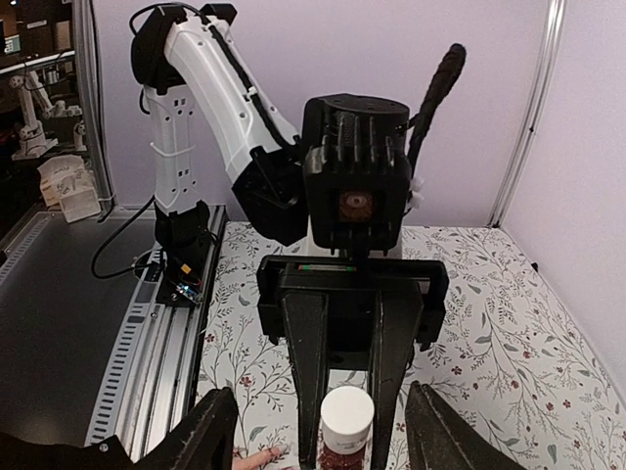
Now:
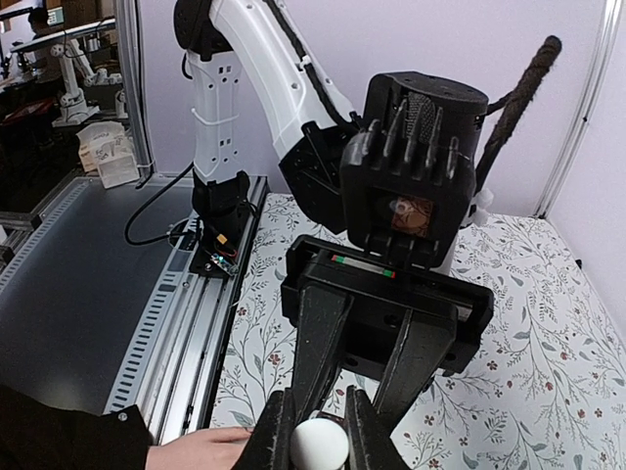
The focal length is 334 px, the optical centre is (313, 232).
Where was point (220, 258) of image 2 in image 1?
[185, 288]
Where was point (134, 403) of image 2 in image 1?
[114, 434]
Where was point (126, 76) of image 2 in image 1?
[86, 109]
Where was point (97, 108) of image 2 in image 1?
[55, 140]
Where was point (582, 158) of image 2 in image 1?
[531, 166]
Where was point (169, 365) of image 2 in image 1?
[144, 394]
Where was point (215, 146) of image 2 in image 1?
[174, 177]
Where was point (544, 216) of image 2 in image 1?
[497, 225]
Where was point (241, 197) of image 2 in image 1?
[201, 226]
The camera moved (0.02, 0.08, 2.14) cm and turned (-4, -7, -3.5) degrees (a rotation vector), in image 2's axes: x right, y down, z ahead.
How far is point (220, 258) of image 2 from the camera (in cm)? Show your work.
Match in image 1: (185, 288)
Lens distortion: too large to triangulate
Depth by eye ≈ 52.8 cm
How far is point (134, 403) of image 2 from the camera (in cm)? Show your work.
Match in image 1: (114, 434)
Lens distortion: too large to triangulate
Depth by eye ≈ 33.8 cm
